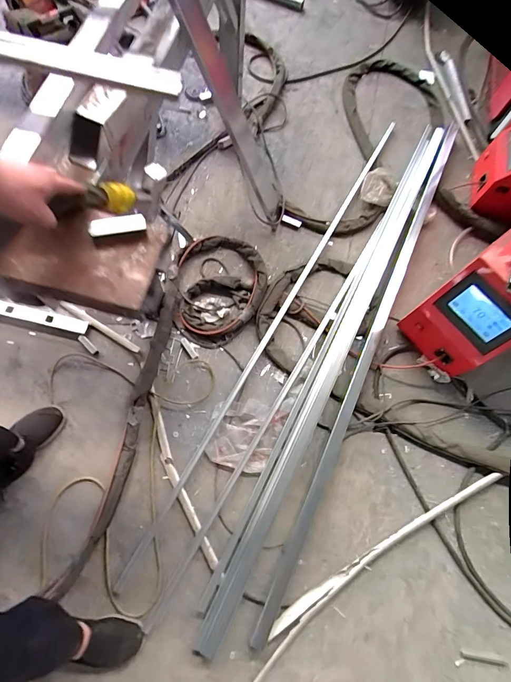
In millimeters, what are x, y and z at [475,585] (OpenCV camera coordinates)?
(629, 697, 1051)

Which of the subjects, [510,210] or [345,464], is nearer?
[345,464]

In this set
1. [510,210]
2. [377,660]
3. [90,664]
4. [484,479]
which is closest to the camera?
[90,664]

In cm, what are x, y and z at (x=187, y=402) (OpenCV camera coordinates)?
(-21.2, 19.3, 114.8)

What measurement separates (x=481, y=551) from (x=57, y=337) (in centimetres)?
145.4

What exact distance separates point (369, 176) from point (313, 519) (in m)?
1.241

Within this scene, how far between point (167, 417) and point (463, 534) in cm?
94.9

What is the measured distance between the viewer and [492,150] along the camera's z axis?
4.632 feet

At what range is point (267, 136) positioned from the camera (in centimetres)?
144.9

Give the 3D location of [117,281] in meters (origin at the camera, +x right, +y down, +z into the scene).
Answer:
(-0.207, -0.089, 0.553)

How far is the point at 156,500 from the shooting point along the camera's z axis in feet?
3.437

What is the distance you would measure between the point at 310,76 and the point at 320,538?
170.5 centimetres

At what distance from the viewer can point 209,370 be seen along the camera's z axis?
1196mm

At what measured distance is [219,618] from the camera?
959 millimetres

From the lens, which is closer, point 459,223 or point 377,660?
point 377,660

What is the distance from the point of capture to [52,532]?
1011 mm

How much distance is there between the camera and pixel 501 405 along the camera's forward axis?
4.085 feet

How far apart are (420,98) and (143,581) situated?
2.121m

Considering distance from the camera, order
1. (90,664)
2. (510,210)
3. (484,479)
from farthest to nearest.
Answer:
1. (510,210)
2. (484,479)
3. (90,664)

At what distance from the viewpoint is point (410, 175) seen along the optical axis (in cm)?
141.8

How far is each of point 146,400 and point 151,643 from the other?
2.036ft

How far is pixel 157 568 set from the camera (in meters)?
0.992

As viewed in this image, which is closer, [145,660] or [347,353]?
[145,660]
